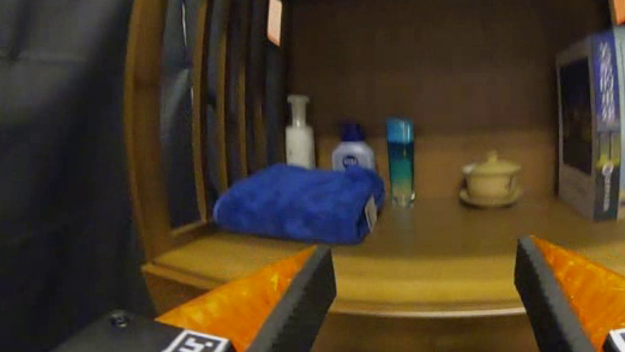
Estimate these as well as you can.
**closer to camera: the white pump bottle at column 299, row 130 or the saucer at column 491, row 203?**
the saucer

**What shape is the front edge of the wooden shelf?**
The front edge of the shelf is gently curved.

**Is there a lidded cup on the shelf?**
Yes, there is a lidded cup on the shelf.

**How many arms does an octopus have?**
An octopus has eight arms.

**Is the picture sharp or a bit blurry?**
The picture is a bit blurry.

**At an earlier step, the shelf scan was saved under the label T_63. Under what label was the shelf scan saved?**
The shelf scan was saved under the label T_63.

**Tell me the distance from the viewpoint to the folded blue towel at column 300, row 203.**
47.6 centimetres

